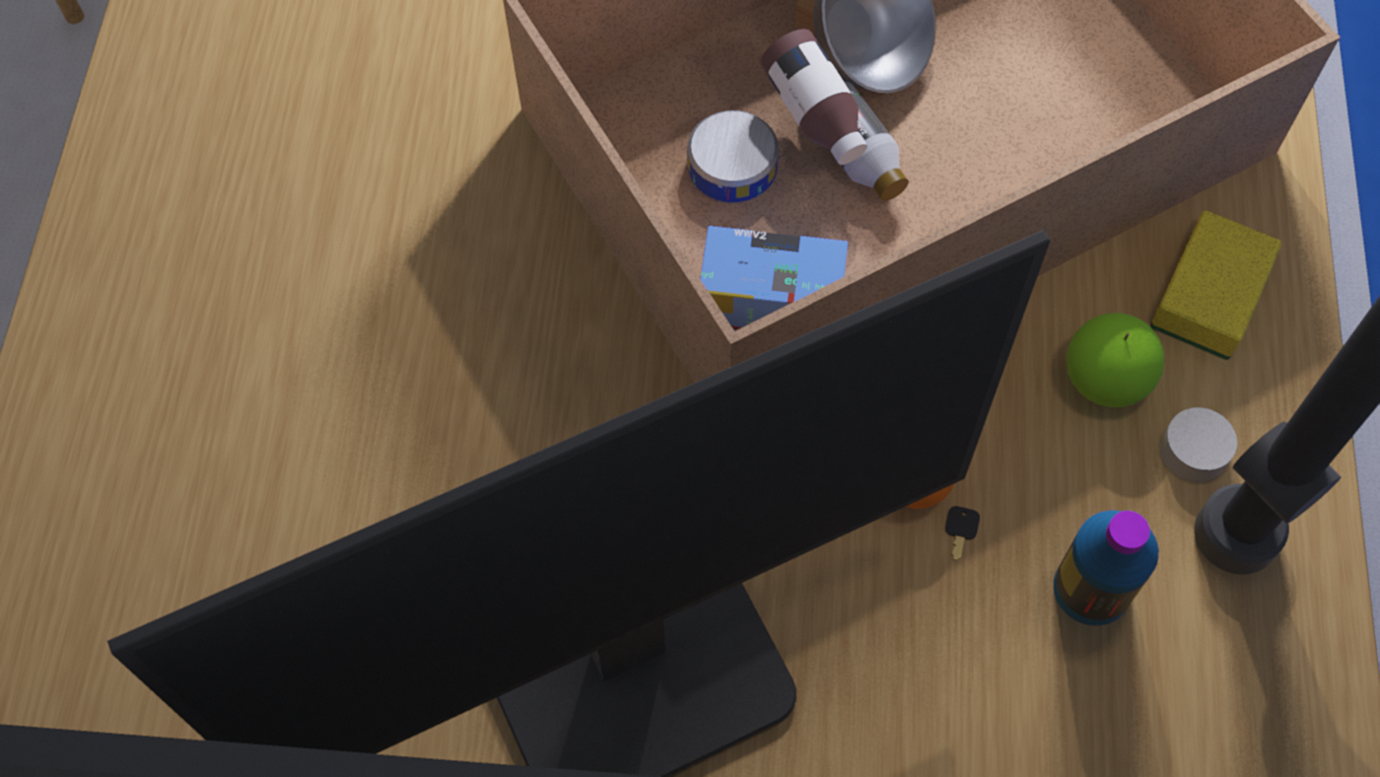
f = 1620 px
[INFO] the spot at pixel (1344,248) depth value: 2.20 m
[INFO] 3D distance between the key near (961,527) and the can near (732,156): 0.40 m
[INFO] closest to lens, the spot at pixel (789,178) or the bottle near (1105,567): The bottle near (1105,567)
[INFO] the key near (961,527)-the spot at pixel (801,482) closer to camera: The spot at pixel (801,482)
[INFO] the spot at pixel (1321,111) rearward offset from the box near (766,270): 0.91 m
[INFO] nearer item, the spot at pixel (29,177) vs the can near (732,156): The can near (732,156)
